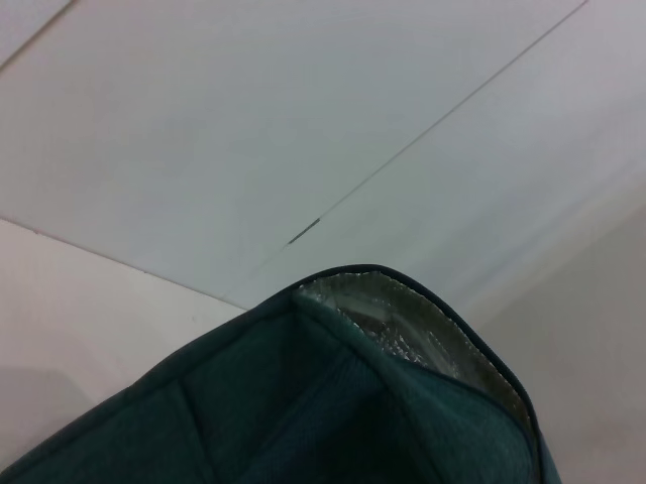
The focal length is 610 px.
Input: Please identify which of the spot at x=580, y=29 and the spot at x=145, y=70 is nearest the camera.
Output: the spot at x=145, y=70
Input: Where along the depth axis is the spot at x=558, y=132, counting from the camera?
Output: ~863 mm
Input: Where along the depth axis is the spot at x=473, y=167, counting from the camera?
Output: ~797 mm
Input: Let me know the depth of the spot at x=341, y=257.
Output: ~788 mm
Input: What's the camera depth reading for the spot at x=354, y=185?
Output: ~659 mm
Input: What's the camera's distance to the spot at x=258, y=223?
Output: ~615 mm
